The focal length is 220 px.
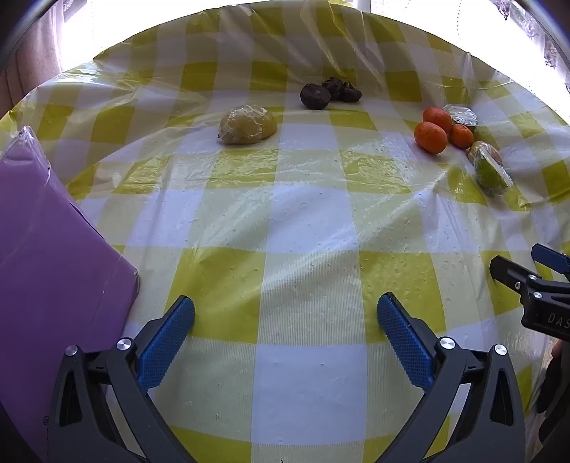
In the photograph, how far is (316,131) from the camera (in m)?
0.218

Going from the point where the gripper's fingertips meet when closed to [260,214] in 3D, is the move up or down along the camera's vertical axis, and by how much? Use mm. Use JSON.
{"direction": "up", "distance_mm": 50}

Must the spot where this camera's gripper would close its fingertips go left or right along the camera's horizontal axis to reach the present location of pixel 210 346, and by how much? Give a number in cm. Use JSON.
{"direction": "left", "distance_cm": 4.0}

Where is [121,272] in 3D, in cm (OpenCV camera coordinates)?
(-9.6, 2.1, 10.0)

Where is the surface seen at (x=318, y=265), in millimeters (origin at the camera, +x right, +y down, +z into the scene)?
(19, 17, 128)

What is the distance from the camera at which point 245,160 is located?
187 mm

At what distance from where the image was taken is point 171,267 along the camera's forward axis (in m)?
0.127

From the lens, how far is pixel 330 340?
0.340 ft

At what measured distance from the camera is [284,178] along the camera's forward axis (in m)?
0.171

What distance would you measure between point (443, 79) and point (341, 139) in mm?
274

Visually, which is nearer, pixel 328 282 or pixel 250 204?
pixel 328 282

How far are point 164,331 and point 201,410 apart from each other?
0.050m

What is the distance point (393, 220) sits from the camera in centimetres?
14.7

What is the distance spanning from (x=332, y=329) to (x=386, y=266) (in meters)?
0.052

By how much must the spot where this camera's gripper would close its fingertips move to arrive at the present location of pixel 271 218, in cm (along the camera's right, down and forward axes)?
(-0.9, -4.7, 1.7)

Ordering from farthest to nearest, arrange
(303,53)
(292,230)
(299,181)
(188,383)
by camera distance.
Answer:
(303,53) > (299,181) > (292,230) > (188,383)

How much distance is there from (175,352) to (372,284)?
11.2 cm

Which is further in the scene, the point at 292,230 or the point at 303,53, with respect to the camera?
the point at 303,53

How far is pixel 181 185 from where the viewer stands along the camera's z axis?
17.1 cm

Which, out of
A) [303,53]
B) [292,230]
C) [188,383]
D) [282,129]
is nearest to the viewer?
[188,383]

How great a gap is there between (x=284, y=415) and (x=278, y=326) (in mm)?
49

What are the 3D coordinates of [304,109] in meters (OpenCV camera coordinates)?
(0.024, -0.166, 0.253)

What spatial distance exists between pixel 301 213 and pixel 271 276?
1.97 inches

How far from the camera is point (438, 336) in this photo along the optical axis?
98mm

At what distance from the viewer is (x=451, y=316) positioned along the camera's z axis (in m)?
0.104

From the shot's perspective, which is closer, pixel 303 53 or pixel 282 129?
pixel 282 129

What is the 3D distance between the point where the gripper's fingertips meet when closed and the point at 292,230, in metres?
0.041
